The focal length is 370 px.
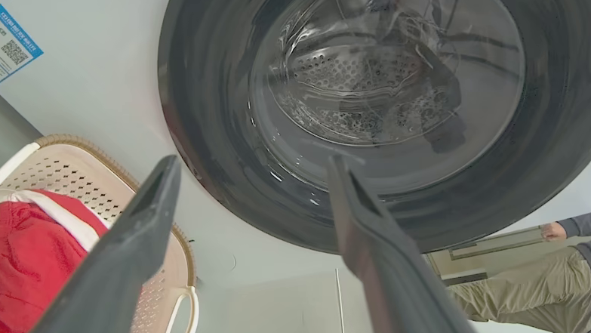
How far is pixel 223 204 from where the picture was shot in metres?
0.481

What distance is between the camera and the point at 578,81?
14.51 inches

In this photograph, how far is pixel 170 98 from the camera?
1.254 feet

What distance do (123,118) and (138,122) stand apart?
2.0 cm

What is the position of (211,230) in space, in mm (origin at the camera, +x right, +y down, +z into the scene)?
(-133, 102, 581)

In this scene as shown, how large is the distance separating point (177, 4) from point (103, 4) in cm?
8.8

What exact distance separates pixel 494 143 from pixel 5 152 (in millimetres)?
607

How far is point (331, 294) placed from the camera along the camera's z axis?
1.383 meters

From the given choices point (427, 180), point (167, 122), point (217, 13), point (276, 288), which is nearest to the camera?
point (217, 13)

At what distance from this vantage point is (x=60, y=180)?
16.78 inches

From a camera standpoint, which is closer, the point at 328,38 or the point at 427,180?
the point at 328,38

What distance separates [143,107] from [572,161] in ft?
1.577

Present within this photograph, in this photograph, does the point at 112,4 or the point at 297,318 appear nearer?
the point at 112,4

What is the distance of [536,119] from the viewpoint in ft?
1.357

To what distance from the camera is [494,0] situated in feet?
1.126

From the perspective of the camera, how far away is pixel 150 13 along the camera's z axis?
0.348 metres

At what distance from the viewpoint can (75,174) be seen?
1.406 ft

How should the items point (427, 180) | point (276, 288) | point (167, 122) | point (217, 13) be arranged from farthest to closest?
point (276, 288), point (427, 180), point (167, 122), point (217, 13)

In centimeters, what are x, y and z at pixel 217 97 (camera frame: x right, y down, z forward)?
(-8.5, -7.4, 39.3)

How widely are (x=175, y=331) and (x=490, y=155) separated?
1.838 ft

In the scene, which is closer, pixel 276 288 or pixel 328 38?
pixel 328 38

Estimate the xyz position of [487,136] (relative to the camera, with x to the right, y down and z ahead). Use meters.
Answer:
(0.220, -0.035, 0.452)

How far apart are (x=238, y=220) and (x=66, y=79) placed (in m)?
0.301
